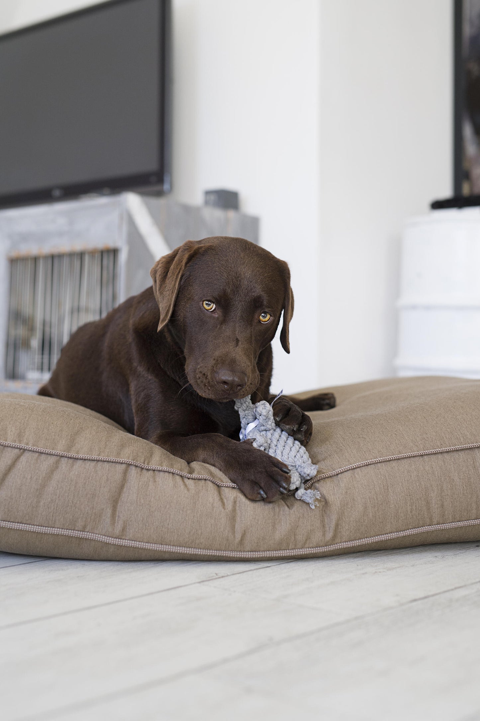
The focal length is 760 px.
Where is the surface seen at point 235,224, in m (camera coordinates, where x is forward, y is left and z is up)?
(3.83, 0.02, 0.68)

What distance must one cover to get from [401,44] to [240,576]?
357cm

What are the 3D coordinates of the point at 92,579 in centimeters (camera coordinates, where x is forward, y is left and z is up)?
(137, 27, -39)

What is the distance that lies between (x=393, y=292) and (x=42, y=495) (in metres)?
3.07

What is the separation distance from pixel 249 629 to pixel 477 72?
13.6 feet

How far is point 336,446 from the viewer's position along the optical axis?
5.36 feet

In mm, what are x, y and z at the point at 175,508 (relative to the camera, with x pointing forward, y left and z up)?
(1468, 124, -284)

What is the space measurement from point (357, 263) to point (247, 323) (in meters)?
2.43

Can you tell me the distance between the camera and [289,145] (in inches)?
150

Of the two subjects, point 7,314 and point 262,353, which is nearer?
point 262,353

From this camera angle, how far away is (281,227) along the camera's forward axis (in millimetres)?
3863

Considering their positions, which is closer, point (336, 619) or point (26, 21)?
point (336, 619)

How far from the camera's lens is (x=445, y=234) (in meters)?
3.73

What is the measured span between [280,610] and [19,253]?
10.9 feet

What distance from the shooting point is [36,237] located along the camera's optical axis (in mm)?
4031

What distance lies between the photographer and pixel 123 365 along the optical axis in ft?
6.39

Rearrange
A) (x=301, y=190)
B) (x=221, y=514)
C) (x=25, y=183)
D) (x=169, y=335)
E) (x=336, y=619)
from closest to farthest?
(x=336, y=619) → (x=221, y=514) → (x=169, y=335) → (x=301, y=190) → (x=25, y=183)

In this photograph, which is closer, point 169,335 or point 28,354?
point 169,335

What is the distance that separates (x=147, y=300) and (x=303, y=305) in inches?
74.5

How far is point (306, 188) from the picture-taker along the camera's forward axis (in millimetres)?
3768

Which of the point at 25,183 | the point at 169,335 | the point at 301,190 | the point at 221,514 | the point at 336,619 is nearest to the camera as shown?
the point at 336,619

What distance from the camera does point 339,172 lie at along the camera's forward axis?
12.6 feet

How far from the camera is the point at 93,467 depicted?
4.86 feet
